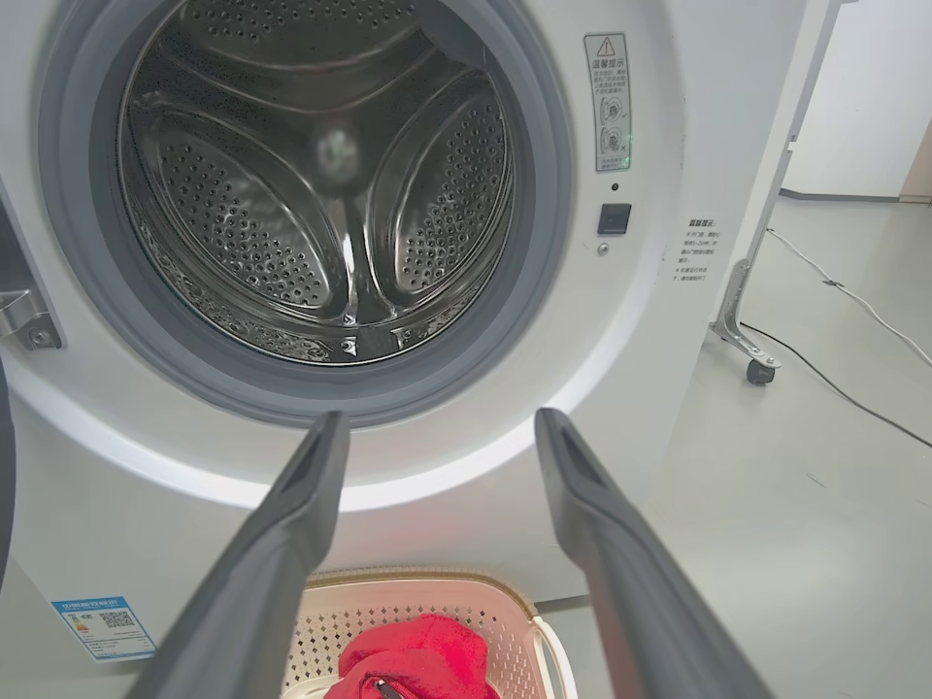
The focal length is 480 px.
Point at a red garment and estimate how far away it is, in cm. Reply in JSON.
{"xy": [422, 653], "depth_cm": 35.3}
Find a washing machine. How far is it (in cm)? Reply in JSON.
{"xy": [104, 346], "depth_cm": 31.9}
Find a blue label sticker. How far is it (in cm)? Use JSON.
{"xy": [99, 617], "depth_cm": 42.4}
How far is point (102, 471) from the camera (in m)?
0.347
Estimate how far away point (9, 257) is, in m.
0.263
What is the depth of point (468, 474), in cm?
40.5
